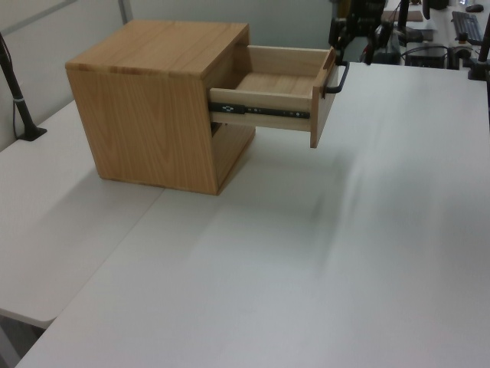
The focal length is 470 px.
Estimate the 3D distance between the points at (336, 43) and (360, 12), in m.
0.08
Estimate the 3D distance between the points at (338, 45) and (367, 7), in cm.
10.2
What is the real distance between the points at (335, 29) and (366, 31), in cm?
7.4
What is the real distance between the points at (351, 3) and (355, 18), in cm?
3.4
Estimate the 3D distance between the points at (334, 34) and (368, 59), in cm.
11.7
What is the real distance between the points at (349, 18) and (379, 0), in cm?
7.2
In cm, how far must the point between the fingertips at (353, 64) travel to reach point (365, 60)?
3.4
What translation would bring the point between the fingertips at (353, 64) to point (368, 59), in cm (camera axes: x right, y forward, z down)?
3.5, -0.5, -1.0
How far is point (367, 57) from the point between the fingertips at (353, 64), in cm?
3.7
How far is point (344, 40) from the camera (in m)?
1.07
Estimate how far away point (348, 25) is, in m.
1.03
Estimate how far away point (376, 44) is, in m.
1.07
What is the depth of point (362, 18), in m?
1.02
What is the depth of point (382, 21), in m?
1.05
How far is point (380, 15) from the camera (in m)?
1.01
